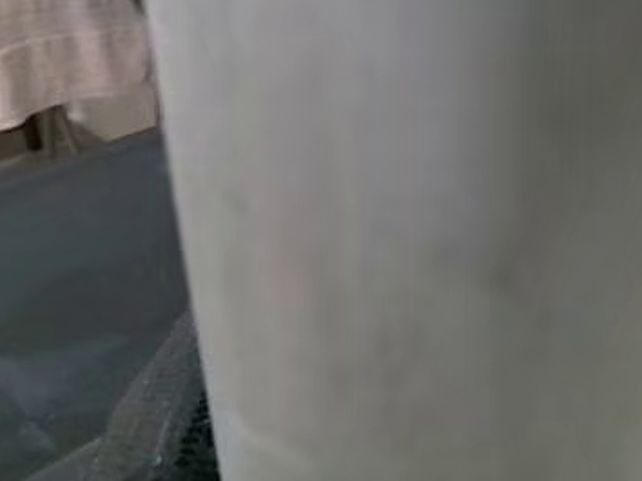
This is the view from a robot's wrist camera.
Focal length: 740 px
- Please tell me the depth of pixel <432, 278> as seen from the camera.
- 49 mm.
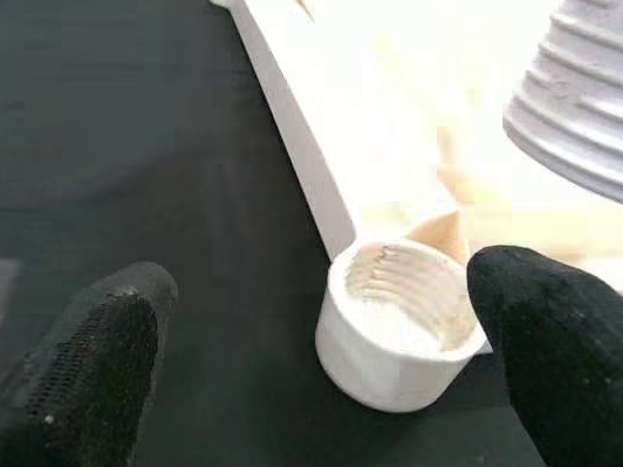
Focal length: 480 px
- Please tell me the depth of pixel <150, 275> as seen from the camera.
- 91 mm.
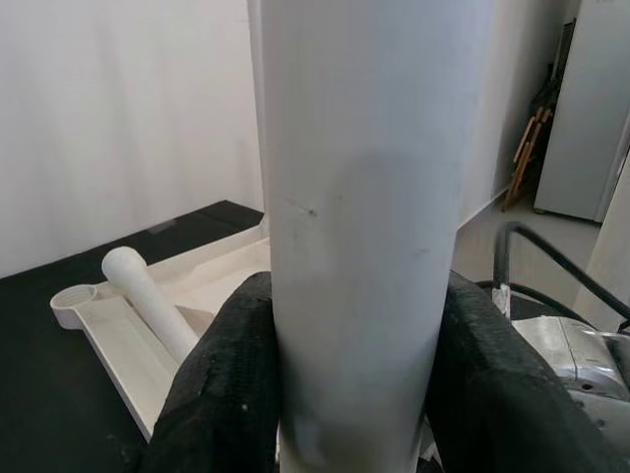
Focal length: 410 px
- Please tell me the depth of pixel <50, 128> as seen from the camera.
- 583 mm.
